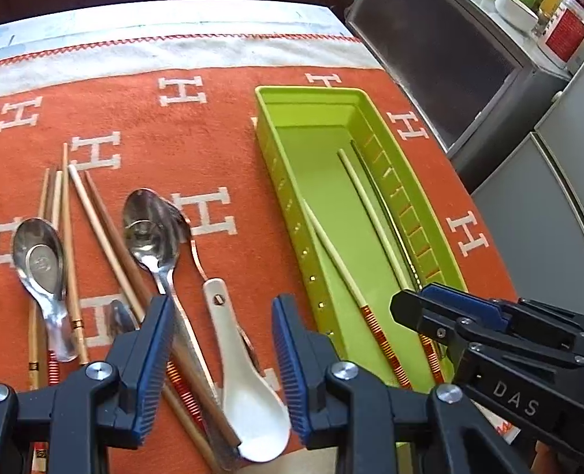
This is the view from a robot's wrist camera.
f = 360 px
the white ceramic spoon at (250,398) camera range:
21.5 cm.
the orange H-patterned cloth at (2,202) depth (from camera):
22.1 cm.
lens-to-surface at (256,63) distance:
38.6 cm.
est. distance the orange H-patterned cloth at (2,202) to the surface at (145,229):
13.6 cm.
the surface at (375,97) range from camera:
42.0 cm.
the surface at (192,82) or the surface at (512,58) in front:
The surface at (192,82).
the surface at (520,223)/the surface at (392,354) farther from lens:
The surface at (520,223).
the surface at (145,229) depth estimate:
23.9 cm.
